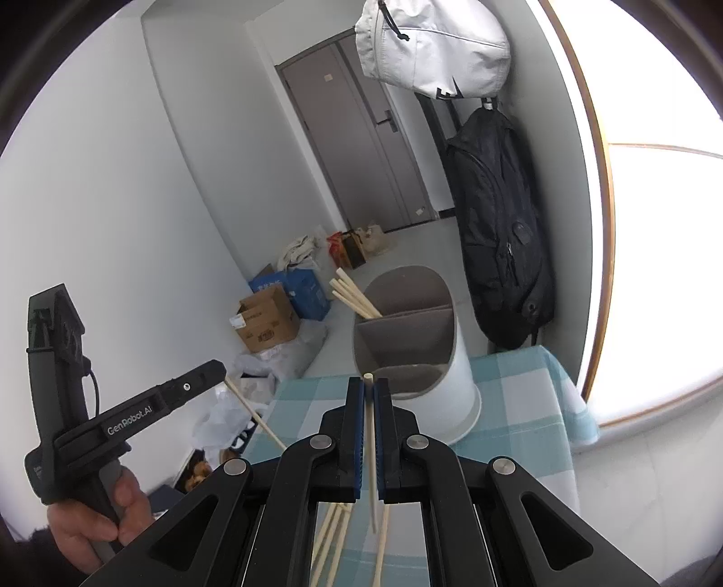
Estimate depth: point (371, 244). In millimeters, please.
2069
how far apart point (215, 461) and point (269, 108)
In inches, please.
97.1
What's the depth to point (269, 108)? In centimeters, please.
175.3
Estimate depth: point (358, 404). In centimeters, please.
10.0
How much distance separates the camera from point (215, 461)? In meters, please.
0.746
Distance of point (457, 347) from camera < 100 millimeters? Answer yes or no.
No.
